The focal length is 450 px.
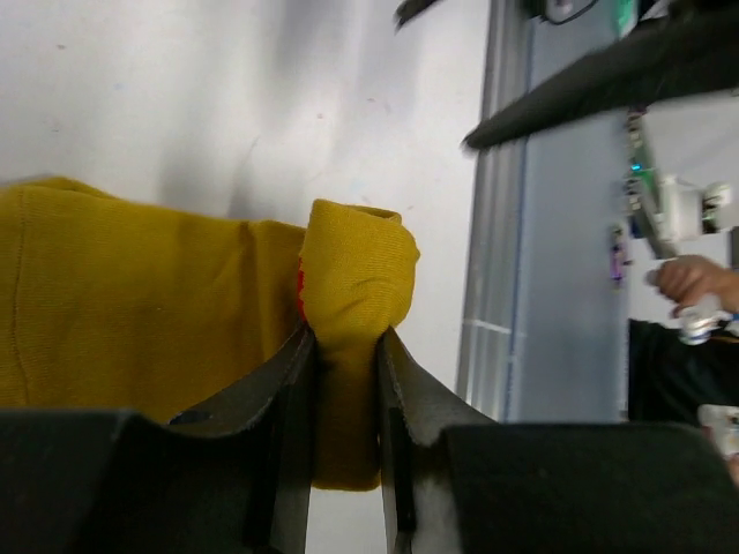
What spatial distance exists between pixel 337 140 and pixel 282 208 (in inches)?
2.04

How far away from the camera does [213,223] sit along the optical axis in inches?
6.27

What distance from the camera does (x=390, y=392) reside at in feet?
0.30

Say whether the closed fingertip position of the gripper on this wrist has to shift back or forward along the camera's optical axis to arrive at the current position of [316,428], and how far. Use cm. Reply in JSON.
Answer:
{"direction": "back", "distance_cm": 2.2}

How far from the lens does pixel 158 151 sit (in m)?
0.15

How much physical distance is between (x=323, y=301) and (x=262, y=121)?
10.0cm

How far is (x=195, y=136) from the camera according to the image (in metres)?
0.16

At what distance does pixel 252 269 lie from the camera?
16.0cm

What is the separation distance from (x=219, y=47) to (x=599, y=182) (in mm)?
595

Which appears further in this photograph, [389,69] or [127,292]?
[389,69]

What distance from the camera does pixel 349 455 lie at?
5.01 inches

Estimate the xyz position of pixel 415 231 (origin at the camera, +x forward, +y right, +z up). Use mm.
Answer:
(274, 29, 29)

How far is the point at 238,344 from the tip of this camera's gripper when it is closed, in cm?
4.0

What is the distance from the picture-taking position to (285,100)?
198 millimetres

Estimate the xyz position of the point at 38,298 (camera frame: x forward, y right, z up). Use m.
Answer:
(0.122, -0.090, -0.005)

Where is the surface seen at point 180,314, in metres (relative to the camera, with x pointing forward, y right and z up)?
(0.150, -0.062, -0.011)

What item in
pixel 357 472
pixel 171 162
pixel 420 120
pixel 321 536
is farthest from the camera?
pixel 420 120

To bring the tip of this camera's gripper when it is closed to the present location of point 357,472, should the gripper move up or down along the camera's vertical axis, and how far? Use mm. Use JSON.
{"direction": "down", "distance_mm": 37}

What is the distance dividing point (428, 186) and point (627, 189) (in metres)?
0.63

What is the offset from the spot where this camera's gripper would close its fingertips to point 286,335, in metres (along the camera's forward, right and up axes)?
(0.007, -0.022, -0.001)

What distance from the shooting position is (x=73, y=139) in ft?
0.44

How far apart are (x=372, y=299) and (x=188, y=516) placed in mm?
84

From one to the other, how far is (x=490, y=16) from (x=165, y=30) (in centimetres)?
29.7

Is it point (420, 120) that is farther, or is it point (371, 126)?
point (420, 120)

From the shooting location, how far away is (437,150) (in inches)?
11.63

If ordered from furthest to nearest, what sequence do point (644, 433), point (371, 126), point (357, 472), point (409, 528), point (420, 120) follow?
1. point (420, 120)
2. point (371, 126)
3. point (357, 472)
4. point (409, 528)
5. point (644, 433)

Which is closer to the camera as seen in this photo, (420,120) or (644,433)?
(644,433)
